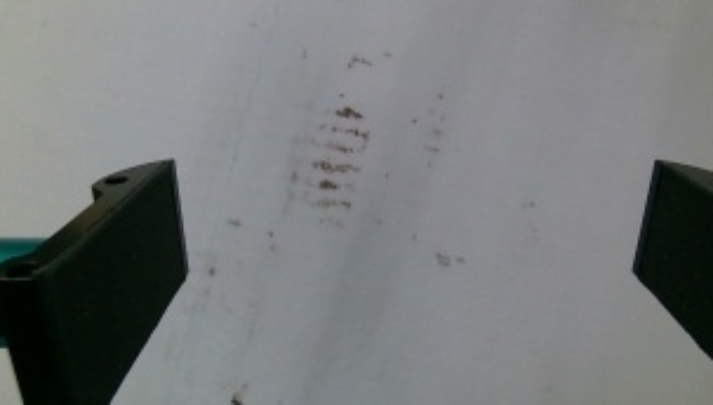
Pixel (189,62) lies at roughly 32cm from the camera.
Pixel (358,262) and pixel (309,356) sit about 6cm from each other.
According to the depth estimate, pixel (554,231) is 29cm from the camera.
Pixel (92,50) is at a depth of 33cm.
